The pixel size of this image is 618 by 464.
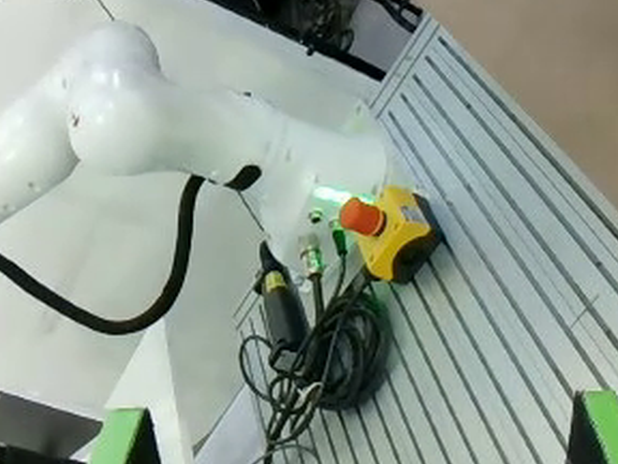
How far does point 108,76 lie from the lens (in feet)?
2.537

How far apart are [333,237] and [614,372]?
41.4cm

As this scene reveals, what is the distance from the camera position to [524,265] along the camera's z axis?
28.43 inches

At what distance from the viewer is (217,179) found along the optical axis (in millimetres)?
909

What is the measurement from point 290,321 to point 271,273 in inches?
4.41

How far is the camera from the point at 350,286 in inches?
36.28

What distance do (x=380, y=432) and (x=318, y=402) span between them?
0.100 meters

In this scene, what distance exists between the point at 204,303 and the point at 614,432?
195.8 cm

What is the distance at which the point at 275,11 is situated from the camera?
3.185 metres

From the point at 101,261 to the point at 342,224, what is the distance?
1454 millimetres

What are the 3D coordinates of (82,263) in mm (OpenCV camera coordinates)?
(-641, 91, 2144)

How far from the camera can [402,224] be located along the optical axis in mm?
828

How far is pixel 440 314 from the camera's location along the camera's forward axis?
809 millimetres

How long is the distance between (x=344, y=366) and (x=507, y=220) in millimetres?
275

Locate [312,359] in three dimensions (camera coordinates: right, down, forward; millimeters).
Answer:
(3, 155, 936)

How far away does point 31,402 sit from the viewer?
3.000 ft

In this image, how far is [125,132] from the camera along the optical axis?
0.773 m

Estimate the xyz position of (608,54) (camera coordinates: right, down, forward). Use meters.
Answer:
(0.211, -0.124, 0.513)
